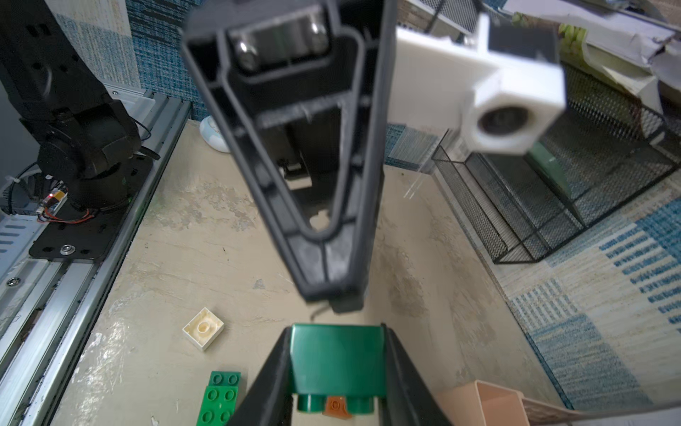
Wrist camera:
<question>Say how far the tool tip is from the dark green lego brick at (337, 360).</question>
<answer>1.1 cm.</answer>
